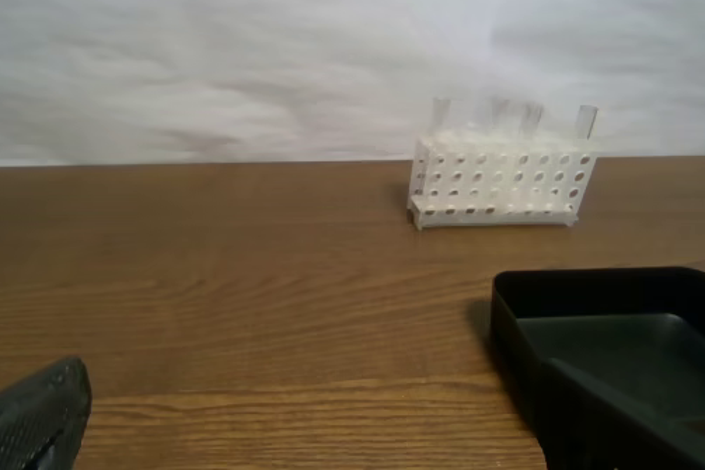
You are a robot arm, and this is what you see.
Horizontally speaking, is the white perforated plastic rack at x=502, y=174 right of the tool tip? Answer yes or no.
Yes.
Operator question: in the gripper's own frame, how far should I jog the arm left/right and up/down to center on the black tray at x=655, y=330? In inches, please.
The gripper should go 10.6 in right and 6.4 in down.
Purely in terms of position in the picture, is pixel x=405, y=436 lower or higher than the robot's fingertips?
Pixel x=405, y=436 is lower in the picture.
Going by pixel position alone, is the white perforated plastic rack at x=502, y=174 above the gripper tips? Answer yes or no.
Yes.
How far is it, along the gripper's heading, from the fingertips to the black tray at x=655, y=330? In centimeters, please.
It's 21.6 cm.
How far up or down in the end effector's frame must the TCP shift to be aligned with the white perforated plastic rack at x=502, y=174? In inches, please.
You'd move 3.6 in down.
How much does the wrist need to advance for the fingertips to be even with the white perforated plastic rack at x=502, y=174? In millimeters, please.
Something like 373 mm.
